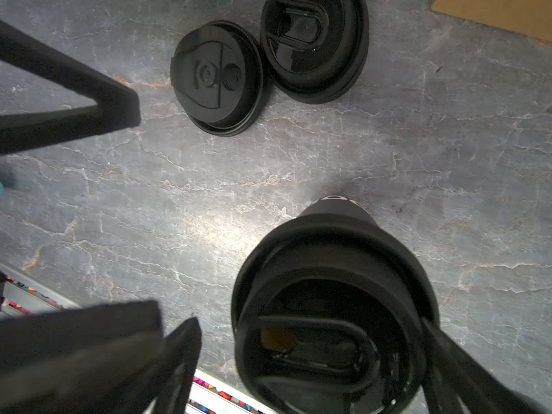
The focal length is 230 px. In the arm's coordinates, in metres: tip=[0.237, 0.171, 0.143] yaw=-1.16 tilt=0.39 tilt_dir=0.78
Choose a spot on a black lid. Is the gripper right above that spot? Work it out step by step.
Black lid: pixel (329, 323)
Spot straight below the gripper: (303, 332)
Gap right in the image ≈ 0.010 m
Gap up in the image ≈ 0.009 m
Image right, in the arm's axes = (cos(yaw), sin(yaw)) = (cos(-1.16), sin(-1.16)) = (0.399, -0.917)
Image up, in the arm's axes = (-sin(yaw), cos(yaw)) = (0.917, 0.399)
Move = gap right · image right + gap up · image up = 0.010 · (0.399, -0.917) + 0.009 · (0.917, 0.399) = (0.012, -0.006) m
Goal = tip + move = (0.237, 0.171) + (0.012, -0.006) = (0.249, 0.165) m
Length of the move = √(0.012² + (-0.006)²) = 0.013 m
Lined up (within 0.02 m)? 0.013 < 0.02, so yes
